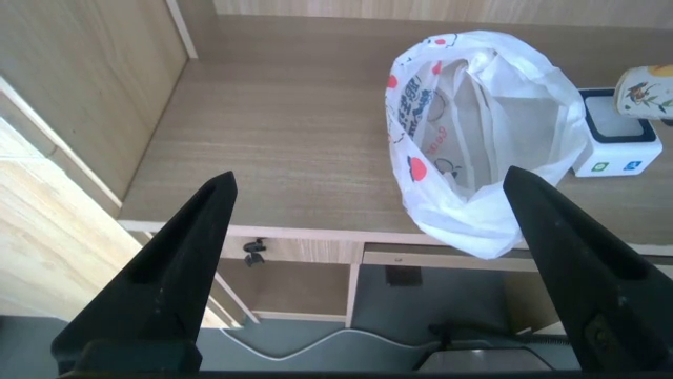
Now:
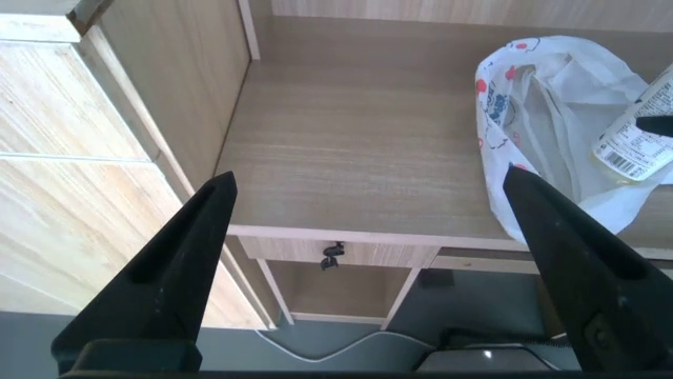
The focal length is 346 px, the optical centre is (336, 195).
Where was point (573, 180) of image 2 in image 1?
[493, 174]
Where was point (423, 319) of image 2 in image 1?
[388, 317]
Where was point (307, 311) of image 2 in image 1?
[269, 309]
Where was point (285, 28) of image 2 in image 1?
[227, 28]
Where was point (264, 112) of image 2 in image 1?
[194, 110]
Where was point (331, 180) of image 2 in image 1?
[251, 176]
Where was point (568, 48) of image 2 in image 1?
[491, 44]
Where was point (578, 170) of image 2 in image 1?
[500, 163]
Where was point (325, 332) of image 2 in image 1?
[290, 330]
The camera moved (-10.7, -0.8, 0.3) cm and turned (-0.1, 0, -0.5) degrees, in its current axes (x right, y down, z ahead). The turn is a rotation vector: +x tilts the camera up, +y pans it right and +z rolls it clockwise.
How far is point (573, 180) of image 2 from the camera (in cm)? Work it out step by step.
In image 1: (493, 174)
Lens distortion: small
Corrected for the turn = (493, 174) rotated by (0.1, 0, 0.5) degrees = (493, 175)
Parallax in x = 493 - 573 = -80 px
Pixels from centre = 493 - 336 = 157 px
Depth = (focal length * move right - pixels from centre * move ahead) / parallax = (346 * (-10.7) - 157 * 0.3) / (-80) = (-3702.2 - 47.1) / (-80) = -3749.3 / (-80) = 46.9 cm
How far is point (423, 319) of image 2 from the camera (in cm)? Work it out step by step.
In image 1: (388, 317)
Lens distortion: small
Corrected for the turn = (388, 317) rotated by (0.1, 0, 0.5) degrees = (387, 317)
Parallax in x = 387 - 423 = -36 px
Pixels from centre = 387 - 336 = 51 px
Depth = (focal length * move right - pixels from centre * move ahead) / parallax = (346 * (-10.7) - 51 * 0.3) / (-36) = (-3702.2 - 15.3) / (-36) = -3717.5 / (-36) = 103.3 cm
